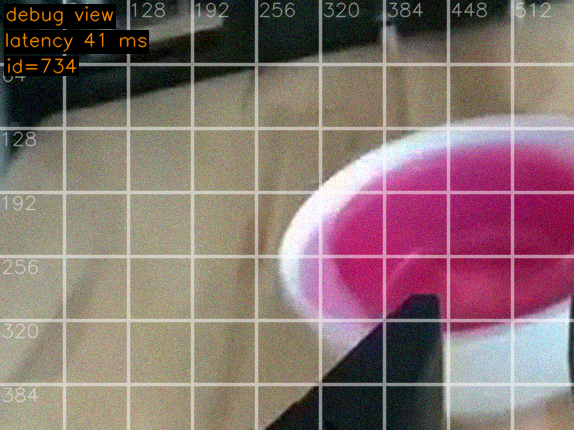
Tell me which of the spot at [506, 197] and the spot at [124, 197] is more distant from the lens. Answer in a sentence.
The spot at [124, 197] lies farther out.
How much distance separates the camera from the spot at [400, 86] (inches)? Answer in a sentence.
It's 25.2 inches away.
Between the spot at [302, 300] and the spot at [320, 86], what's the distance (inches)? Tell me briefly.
Close to 14.5 inches.
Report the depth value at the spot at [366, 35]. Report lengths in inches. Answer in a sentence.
Its depth is about 29.2 inches.
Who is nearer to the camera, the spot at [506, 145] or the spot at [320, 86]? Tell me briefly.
Should be the spot at [506, 145].
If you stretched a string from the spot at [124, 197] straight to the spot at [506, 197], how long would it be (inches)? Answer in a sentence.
They're about 12.0 inches apart.
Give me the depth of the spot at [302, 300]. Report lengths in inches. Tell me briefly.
Close to 13.5 inches.
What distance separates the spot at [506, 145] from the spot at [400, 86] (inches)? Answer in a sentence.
It comes to 9.8 inches.
